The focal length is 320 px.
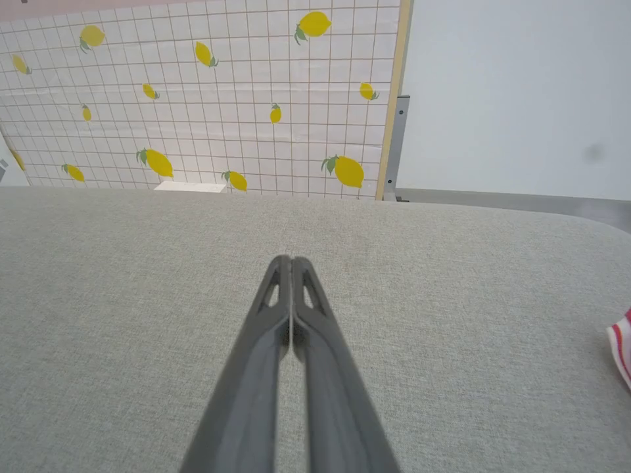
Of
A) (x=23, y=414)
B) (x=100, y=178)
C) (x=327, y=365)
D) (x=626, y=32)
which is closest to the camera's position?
(x=327, y=365)

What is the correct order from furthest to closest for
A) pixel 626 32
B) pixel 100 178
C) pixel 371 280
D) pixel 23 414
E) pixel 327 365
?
pixel 100 178
pixel 626 32
pixel 371 280
pixel 23 414
pixel 327 365

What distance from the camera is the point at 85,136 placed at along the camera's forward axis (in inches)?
37.48

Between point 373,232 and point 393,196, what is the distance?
0.710 metres

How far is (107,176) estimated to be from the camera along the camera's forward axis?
3.374 feet

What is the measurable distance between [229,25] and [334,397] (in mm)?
900

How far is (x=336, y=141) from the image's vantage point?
2.903 ft

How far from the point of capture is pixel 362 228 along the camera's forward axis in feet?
1.239

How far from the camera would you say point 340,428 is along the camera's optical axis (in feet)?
0.192

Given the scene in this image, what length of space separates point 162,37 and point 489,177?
102.2cm

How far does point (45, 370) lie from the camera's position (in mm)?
208

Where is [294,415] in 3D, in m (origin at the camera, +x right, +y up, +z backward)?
(-0.013, -0.108, -0.196)

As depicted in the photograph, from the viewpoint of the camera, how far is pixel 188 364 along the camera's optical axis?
21.9cm

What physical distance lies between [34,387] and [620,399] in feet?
1.262

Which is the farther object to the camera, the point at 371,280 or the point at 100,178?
the point at 100,178

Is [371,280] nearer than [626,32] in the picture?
Yes

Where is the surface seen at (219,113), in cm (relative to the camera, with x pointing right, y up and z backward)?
(-26.1, 34.0, -87.2)

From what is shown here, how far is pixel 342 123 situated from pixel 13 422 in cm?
83.3

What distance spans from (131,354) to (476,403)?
0.763ft

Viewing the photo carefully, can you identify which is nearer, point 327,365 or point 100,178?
point 327,365

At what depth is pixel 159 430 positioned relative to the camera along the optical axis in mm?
185

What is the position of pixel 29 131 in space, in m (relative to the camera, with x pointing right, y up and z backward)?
(-0.945, 0.352, -0.961)

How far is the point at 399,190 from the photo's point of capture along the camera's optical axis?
1.137m
